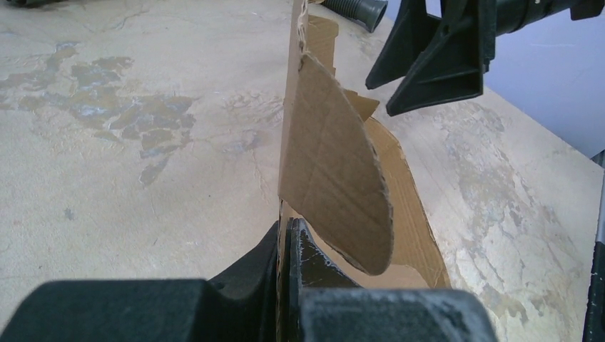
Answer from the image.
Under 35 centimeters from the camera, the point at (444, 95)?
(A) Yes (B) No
A

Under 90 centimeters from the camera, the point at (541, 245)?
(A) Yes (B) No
A

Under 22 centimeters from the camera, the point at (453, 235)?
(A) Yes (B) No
B

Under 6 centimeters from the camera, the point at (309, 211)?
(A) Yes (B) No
B

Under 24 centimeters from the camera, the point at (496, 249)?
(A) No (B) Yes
A

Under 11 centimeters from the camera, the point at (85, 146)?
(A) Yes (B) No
B

